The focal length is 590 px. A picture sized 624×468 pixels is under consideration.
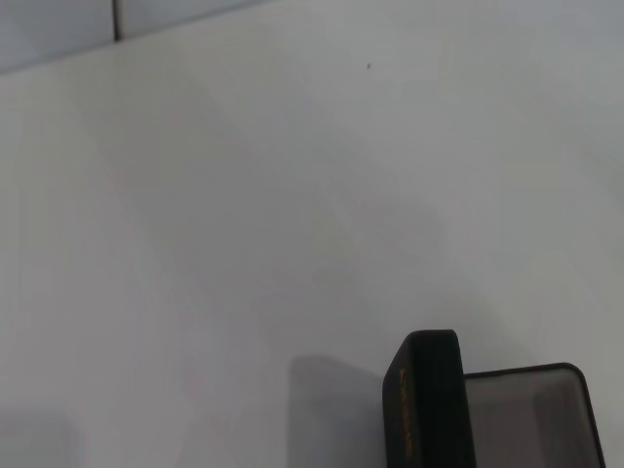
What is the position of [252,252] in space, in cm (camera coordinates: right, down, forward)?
(-2.8, 0.8, 31.2)

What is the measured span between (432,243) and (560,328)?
0.080 meters

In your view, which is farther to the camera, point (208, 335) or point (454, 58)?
point (454, 58)

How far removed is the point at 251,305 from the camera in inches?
11.80

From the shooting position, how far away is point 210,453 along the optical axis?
26.3 cm

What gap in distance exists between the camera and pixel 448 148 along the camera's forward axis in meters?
0.367

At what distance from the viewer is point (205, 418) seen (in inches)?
10.66

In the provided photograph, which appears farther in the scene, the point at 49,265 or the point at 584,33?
the point at 584,33

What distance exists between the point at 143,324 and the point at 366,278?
0.115 m

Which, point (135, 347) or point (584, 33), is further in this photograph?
point (584, 33)

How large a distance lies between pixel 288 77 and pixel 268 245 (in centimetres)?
11.8

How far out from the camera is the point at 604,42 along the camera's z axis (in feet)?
1.473

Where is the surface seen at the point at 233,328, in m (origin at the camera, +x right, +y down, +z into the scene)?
(-0.036, 0.045, 0.293)

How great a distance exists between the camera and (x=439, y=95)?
1.271 ft

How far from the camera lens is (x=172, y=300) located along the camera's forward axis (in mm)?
294

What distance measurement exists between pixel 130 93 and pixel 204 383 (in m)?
0.175

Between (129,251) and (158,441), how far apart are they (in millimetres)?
94

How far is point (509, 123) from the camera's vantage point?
15.27 inches

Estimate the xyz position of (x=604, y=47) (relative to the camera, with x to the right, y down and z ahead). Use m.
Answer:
(0.223, -0.141, 0.447)

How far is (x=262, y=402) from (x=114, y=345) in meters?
0.074

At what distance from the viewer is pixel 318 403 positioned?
28.5 centimetres
